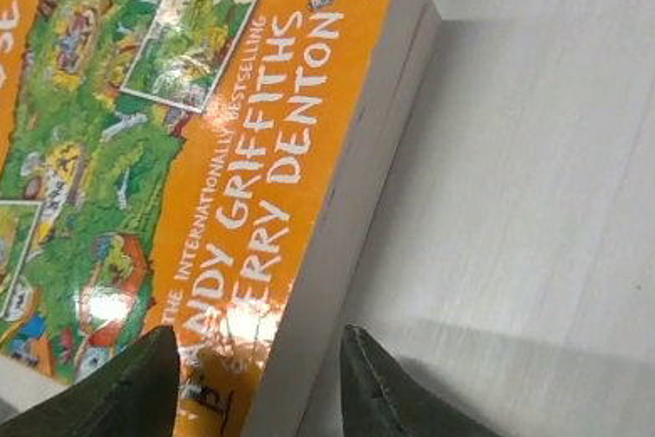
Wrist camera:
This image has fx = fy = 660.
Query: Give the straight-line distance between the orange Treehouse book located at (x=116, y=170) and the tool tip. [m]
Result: 0.075 m
